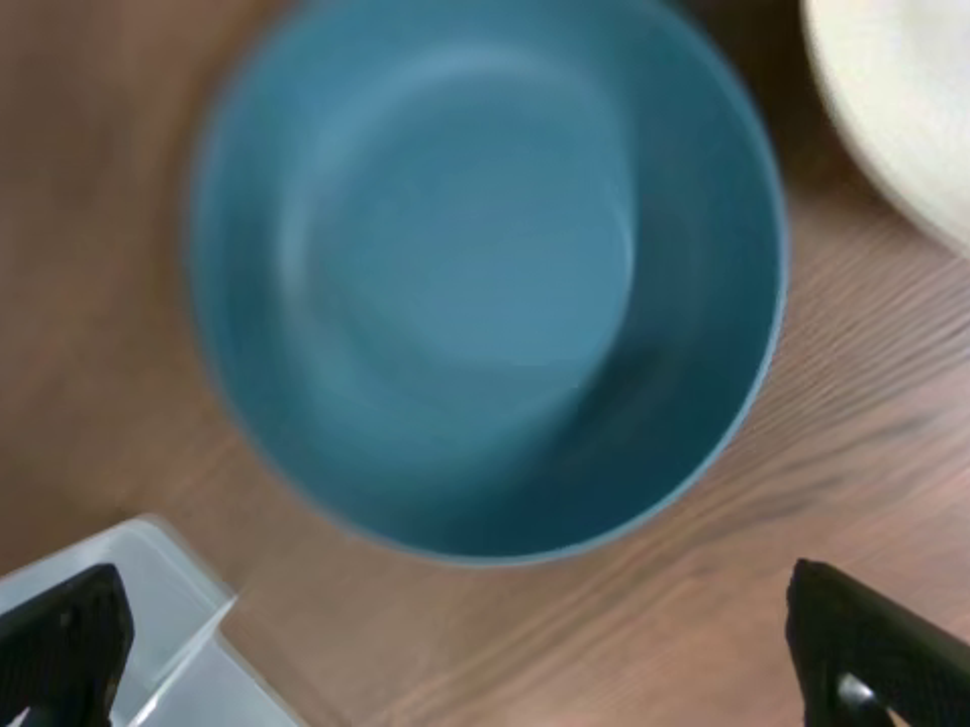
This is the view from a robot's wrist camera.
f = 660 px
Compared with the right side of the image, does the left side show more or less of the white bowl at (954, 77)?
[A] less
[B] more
[A]
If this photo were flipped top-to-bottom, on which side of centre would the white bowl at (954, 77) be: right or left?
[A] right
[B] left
[A]
